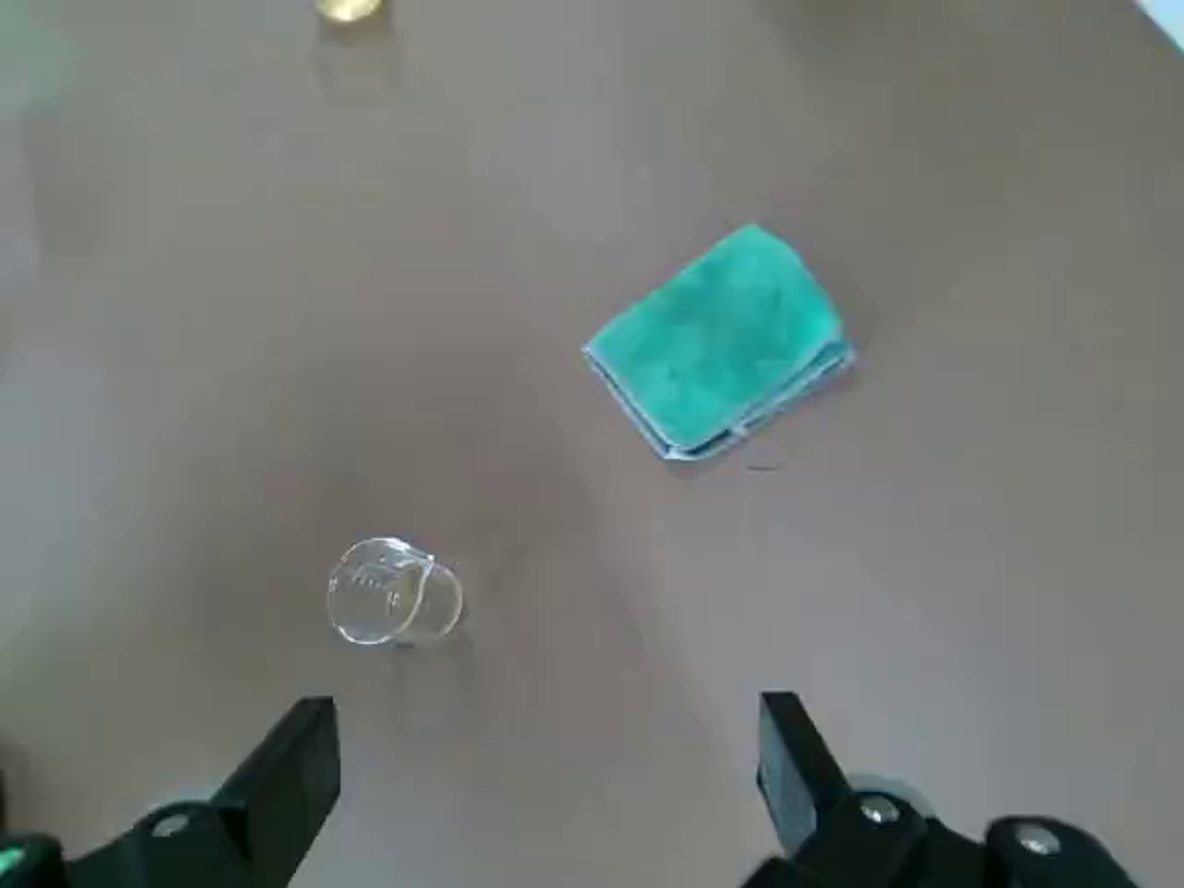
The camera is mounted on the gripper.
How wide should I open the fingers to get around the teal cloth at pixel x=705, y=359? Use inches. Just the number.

5.8

